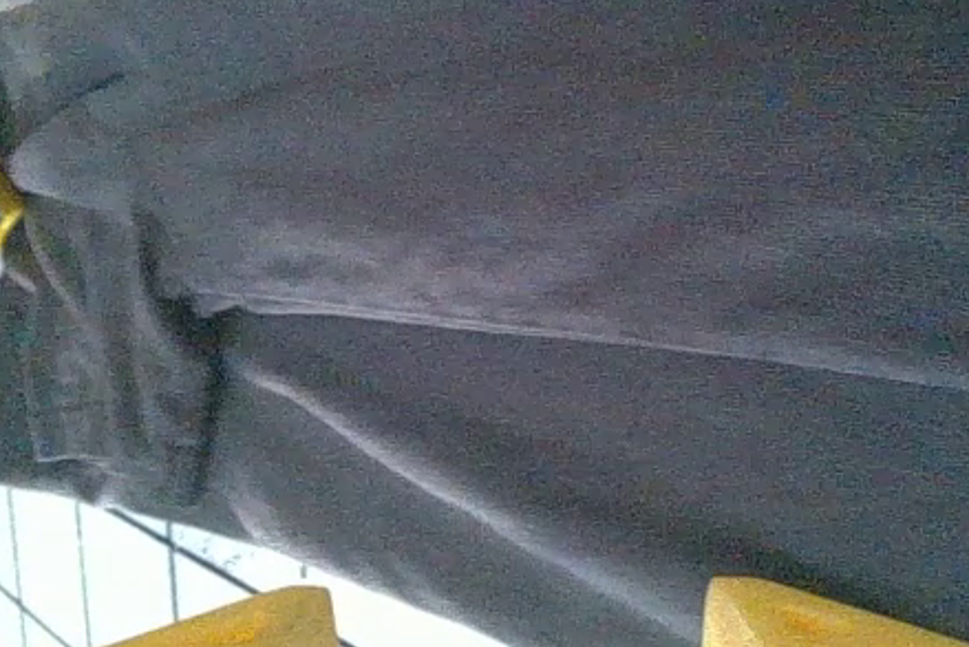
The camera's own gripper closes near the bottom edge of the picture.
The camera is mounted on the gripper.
What's the straight-line gap from fingertip to the dark fabric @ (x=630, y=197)?

approx 11.3 cm

